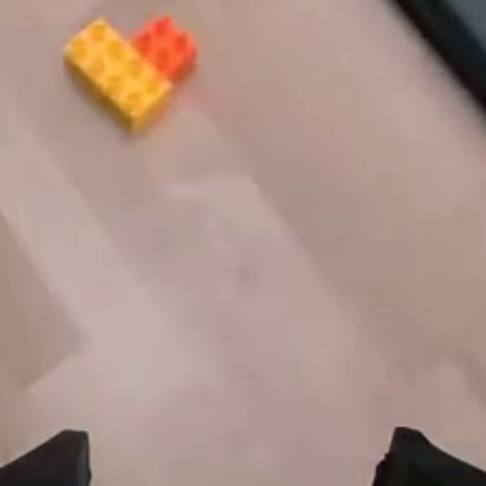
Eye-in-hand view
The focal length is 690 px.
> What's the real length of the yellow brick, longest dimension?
~2.7 inches
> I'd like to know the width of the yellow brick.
~1.3 inches
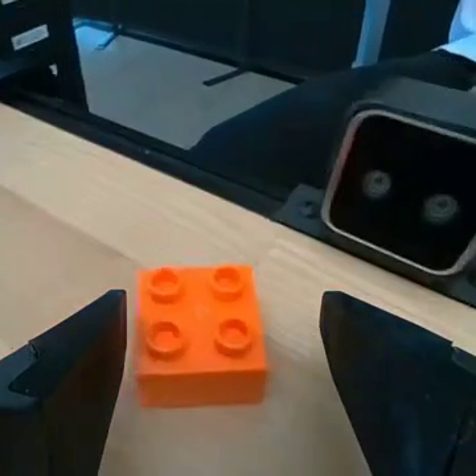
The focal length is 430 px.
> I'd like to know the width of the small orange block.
~1.2 inches
